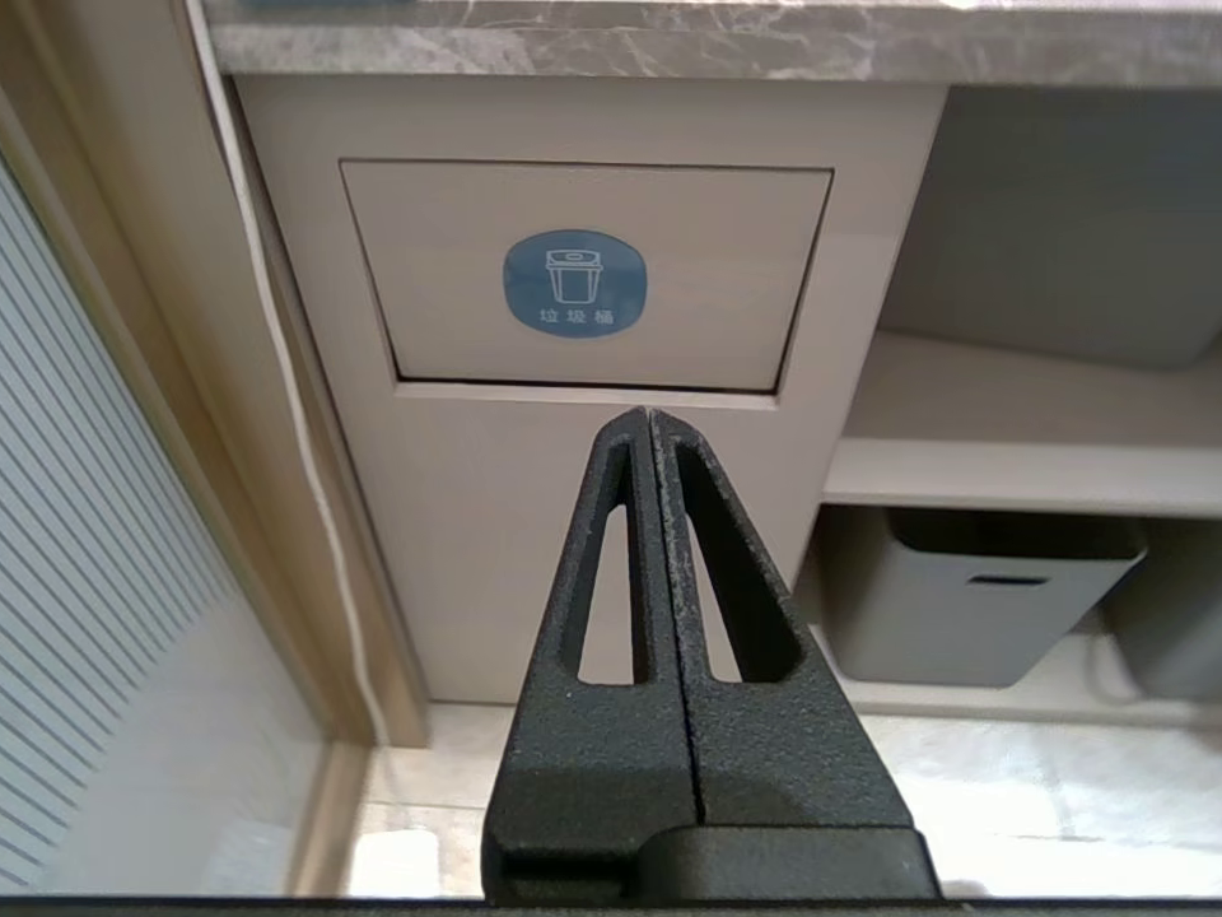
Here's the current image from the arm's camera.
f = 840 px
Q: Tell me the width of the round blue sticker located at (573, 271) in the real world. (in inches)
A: 3.8
